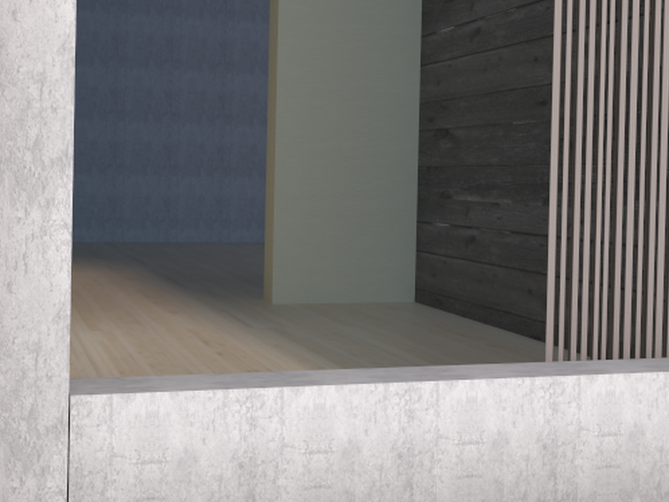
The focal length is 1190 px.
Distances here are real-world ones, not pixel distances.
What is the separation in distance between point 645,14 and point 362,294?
12.2ft

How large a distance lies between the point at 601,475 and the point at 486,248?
2965mm

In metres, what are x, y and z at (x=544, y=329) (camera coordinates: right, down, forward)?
(0.88, 0.33, 4.97)

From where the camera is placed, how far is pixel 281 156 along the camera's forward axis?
20.4 ft

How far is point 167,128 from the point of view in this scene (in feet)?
37.0

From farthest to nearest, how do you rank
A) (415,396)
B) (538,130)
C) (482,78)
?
(482,78) > (538,130) > (415,396)

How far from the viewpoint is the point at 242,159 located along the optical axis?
37.7 ft

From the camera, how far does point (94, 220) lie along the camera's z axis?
11.2 metres

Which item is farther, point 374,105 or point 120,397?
point 374,105

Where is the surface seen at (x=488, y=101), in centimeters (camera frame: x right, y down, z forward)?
(72, -70, 552)

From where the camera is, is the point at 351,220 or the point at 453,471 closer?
the point at 453,471

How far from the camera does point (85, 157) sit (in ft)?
36.4

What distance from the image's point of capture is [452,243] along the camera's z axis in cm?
596

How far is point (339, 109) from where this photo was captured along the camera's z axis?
6283mm

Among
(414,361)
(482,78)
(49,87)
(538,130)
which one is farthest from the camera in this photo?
(482,78)

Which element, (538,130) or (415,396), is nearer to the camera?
(415,396)

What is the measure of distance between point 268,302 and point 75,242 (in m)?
5.16

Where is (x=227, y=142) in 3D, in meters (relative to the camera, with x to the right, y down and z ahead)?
(-1.02, -1.04, 11.46)

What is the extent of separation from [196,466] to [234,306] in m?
3.75

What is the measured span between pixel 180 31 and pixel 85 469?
30.6 ft

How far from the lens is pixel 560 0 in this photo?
2.75 m

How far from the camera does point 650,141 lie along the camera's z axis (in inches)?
113

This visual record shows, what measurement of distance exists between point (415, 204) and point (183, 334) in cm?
186
